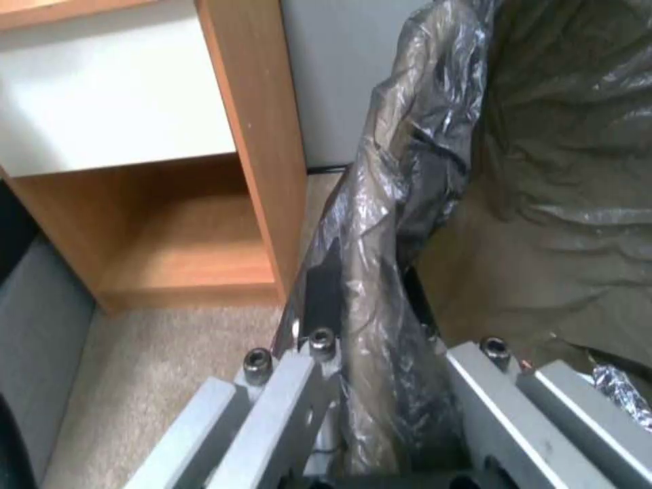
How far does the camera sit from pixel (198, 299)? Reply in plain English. In this image, the depth of pixel (198, 299) is roughly 68.0cm.
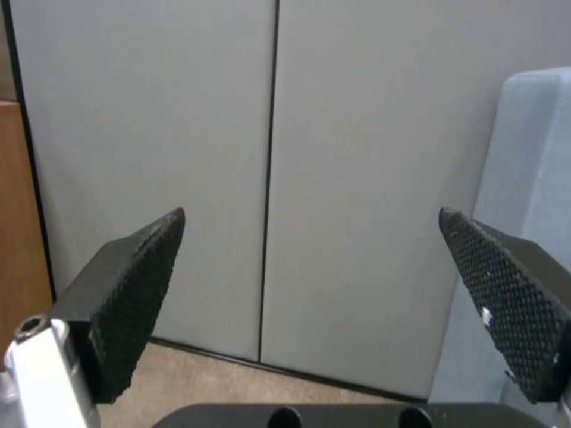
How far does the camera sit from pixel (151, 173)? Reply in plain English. In this image, the depth of pixel (151, 173) is roughly 60.9cm.
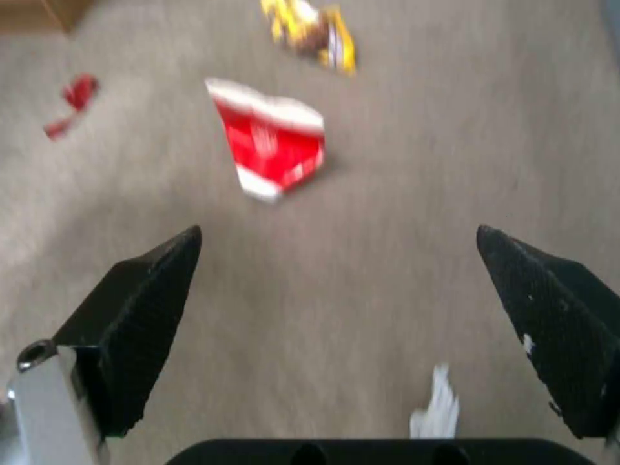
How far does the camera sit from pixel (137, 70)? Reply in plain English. In this image, the depth of pixel (137, 70) is roughly 57.3cm.
